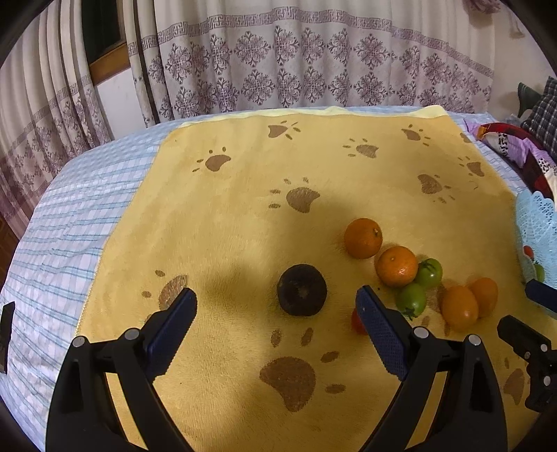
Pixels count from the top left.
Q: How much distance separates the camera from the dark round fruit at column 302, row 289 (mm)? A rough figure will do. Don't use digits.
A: one hundred fifty-three millimetres
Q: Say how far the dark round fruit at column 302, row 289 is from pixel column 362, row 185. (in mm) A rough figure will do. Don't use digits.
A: one hundred sixty-nine millimetres
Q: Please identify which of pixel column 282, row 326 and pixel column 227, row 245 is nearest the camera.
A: pixel column 282, row 326
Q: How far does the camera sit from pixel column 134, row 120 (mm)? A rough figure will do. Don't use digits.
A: six hundred seventy-five millimetres
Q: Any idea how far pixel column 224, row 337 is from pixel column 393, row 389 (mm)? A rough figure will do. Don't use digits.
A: one hundred forty-two millimetres
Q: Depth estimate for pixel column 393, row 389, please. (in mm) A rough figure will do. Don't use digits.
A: one hundred ten millimetres
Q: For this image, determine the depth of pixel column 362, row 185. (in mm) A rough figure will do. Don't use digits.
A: two hundred fifty-four millimetres
